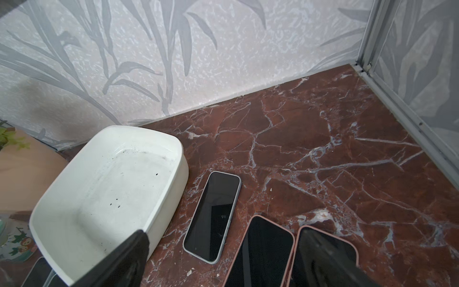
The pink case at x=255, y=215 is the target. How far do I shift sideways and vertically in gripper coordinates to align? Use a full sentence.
The in-plane displacement from the gripper axis to the pink case at x=255, y=215 amounts to 5.4 centimeters right and 14.3 centimeters down.

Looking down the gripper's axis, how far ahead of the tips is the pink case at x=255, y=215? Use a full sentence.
Only counting the approach direction, the pink case at x=255, y=215 is forward of the fingertip plane by 13.9 centimeters.

